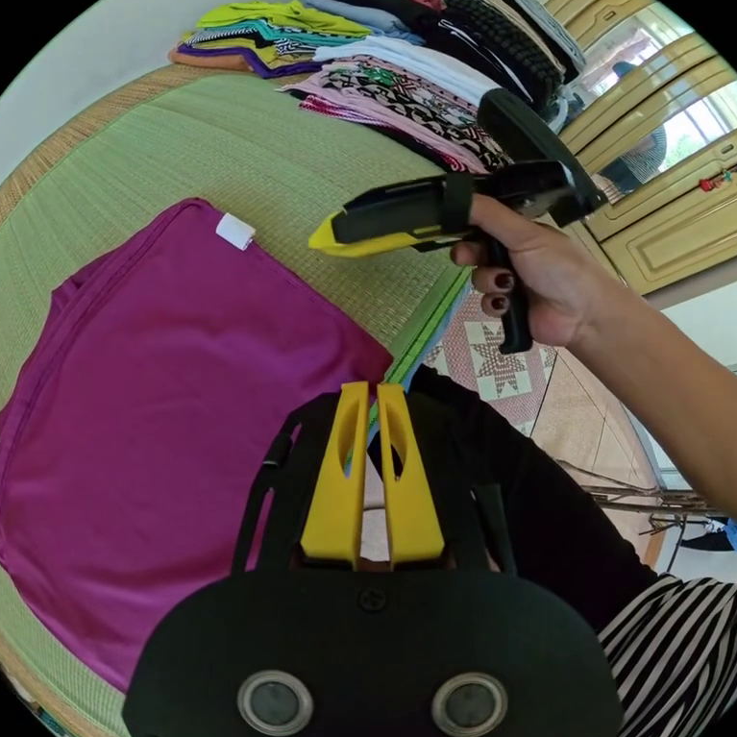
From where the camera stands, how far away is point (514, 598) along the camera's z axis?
38 millimetres

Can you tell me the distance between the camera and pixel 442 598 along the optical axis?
1.63 inches

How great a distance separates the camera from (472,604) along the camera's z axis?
1.54 inches

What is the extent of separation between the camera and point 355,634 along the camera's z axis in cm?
3.6

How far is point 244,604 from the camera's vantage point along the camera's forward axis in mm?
39

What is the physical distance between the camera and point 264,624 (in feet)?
0.12

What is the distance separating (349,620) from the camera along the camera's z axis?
38 mm

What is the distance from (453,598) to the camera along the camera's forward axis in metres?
0.04

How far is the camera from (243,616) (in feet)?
0.12
